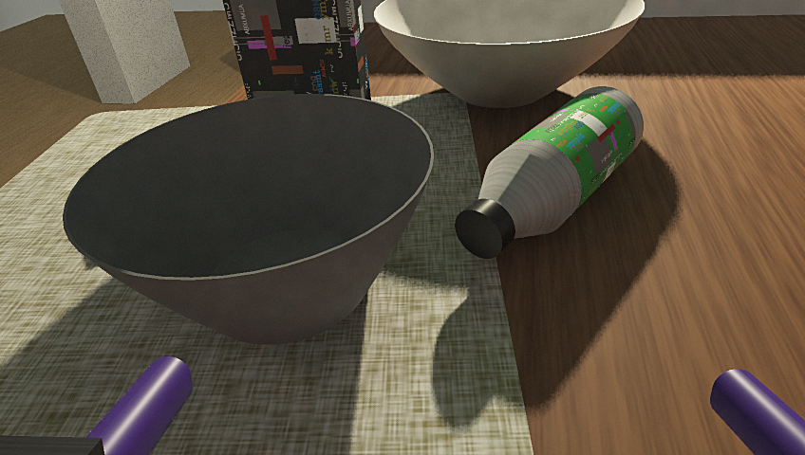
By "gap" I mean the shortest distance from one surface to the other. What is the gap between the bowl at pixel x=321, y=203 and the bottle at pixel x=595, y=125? 2.8 centimeters.
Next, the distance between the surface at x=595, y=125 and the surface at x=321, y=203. 17.6 centimeters.
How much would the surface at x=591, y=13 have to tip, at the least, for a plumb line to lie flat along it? 39 deg.
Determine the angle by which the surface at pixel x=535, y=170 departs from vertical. 57 deg.
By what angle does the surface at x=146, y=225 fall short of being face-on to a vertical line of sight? 63 deg.
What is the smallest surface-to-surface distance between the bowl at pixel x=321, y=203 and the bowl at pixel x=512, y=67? 10.9 centimeters.
